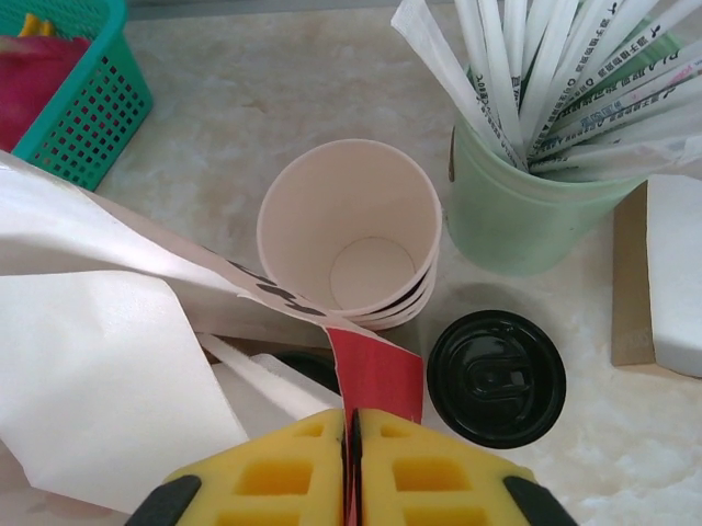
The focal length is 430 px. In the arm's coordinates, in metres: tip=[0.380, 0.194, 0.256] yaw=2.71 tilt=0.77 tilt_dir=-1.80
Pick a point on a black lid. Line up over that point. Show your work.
Black lid: at (496, 378)
Where the gripper would land: (413, 411)
Error right in the image ≈ 0.060 m
Error up in the image ≈ 0.021 m
Image right, in the arm's axes = (cos(yaw), sin(yaw)) = (cos(2.71), sin(2.71)) = (-0.908, 0.418)
Image up, in the arm's axes = (-sin(yaw), cos(yaw)) = (-0.418, -0.908)
Move = error right × image right + error up × image up = 0.060 × (-0.908, 0.418) + 0.021 × (-0.418, -0.908) = (-0.063, 0.006) m
New position = tip + move = (0.380, 0.194) + (-0.063, 0.006) = (0.317, 0.200) m
Distance to move = √((-0.063)² + 0.006²) = 0.063 m
Lined up already (within 0.02 m)? 0.063 ≥ 0.02, so no
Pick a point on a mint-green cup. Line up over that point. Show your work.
Mint-green cup: at (517, 220)
Where the gripper would land: (413, 411)
Error right in the image ≈ 0.066 m
Error up in the image ≈ 0.100 m
Image right, in the arm's axes = (cos(yaw), sin(yaw)) = (cos(2.71), sin(2.71)) = (-0.908, 0.418)
Image up, in the arm's axes = (-sin(yaw), cos(yaw)) = (-0.418, -0.908)
Move = error right × image right + error up × image up = 0.066 × (-0.908, 0.418) + 0.100 × (-0.418, -0.908) = (-0.102, -0.063) m
New position = tip + move = (0.380, 0.194) + (-0.102, -0.063) = (0.278, 0.131) m
Distance to move = √((-0.102)² + (-0.063)²) = 0.120 m
Lined up already (within 0.02 m)? 0.120 ≥ 0.02, so no
